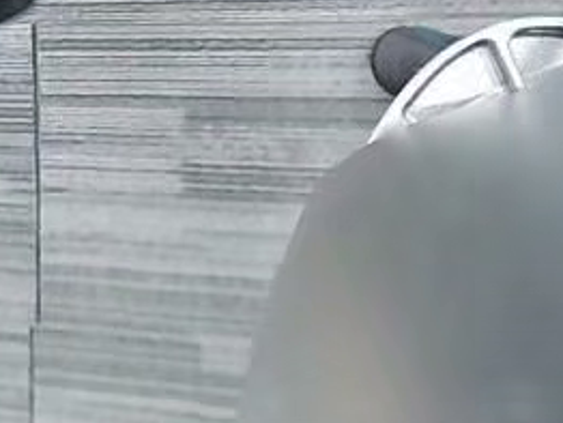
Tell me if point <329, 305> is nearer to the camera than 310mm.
yes
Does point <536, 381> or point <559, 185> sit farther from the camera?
point <559, 185>
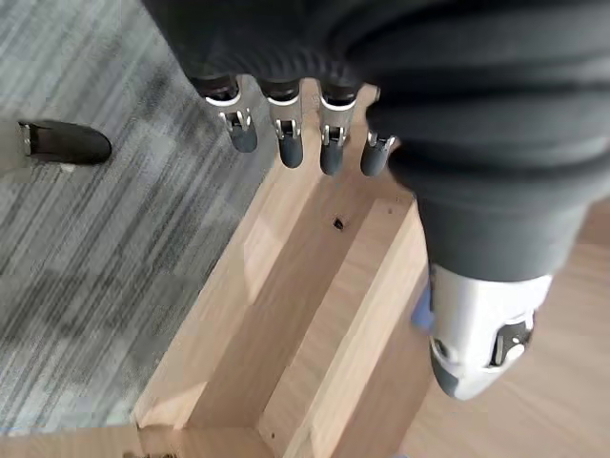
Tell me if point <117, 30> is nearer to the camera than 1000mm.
yes
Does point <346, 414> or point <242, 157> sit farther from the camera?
point <242, 157>
